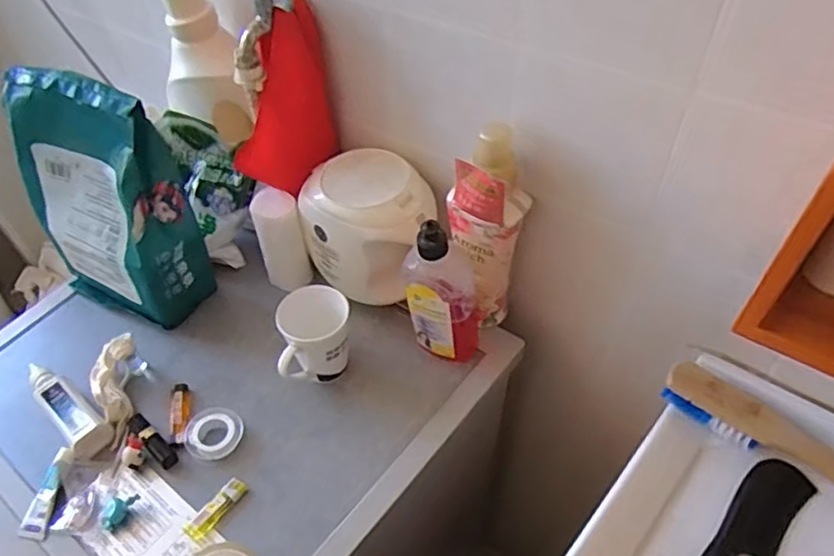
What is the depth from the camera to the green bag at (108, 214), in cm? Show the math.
Opposite edges: (66, 71), (155, 324)
True span across the line of sight ≈ 34.1 cm
Span in the image = √((155 − 66)² + (324 − 71)²) = 268 px
Focal length ≈ 610 px
Depth = focal length × true span / span in the image = 610 × 34.1 / 268 = 77.6 cm
